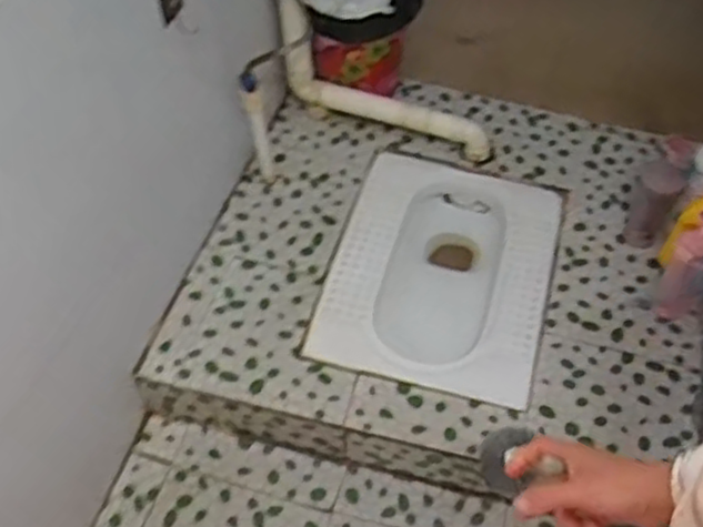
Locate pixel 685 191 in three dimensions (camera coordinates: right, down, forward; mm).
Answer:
(651, -141, 1478)

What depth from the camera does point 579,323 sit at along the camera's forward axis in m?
1.519

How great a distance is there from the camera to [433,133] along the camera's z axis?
5.725 ft

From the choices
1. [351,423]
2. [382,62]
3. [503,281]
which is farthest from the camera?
[382,62]

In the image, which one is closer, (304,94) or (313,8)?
(313,8)

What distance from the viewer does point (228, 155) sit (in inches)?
64.97

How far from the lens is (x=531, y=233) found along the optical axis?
1.595 m

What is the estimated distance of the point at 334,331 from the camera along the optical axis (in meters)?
1.492

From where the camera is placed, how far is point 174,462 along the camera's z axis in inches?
59.20

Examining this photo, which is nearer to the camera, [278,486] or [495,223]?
[278,486]

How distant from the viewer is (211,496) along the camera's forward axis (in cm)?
147.2

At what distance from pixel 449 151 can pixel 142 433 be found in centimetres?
85.8

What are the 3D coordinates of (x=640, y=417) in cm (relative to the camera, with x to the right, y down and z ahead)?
(52.9, 28.3, 139.3)

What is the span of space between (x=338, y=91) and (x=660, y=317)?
0.833 meters

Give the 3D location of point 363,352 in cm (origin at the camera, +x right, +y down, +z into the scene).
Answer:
(2.6, 16.3, 145.6)

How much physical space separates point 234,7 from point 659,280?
97.7 centimetres

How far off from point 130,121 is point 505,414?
34.78 inches

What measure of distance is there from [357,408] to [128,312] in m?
0.508

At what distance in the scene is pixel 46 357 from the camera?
1.532 m

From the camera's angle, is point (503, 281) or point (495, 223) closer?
point (503, 281)

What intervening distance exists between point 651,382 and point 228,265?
2.759 ft

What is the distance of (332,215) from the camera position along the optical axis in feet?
5.440

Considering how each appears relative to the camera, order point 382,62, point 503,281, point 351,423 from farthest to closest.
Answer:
point 382,62 → point 503,281 → point 351,423
